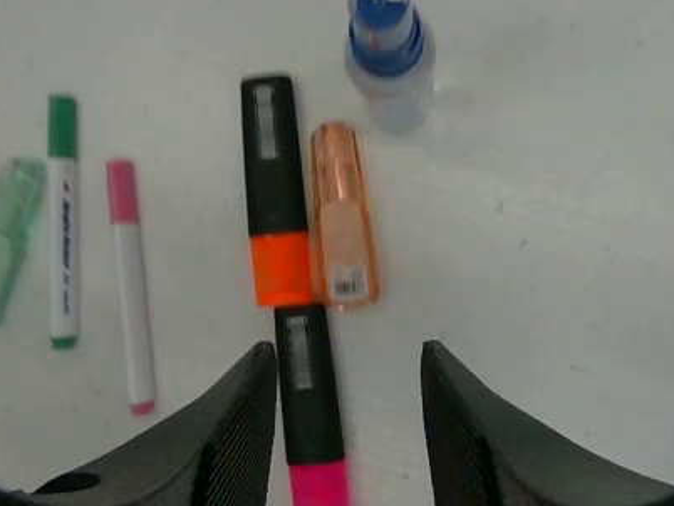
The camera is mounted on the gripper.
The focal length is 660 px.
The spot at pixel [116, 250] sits 316 mm from the camera.
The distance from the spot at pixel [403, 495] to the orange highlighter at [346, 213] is 135 mm.
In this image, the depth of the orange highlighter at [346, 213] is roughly 295 mm.
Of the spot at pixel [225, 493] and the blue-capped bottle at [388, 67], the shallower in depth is the spot at pixel [225, 493].
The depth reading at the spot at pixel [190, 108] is 317 mm.
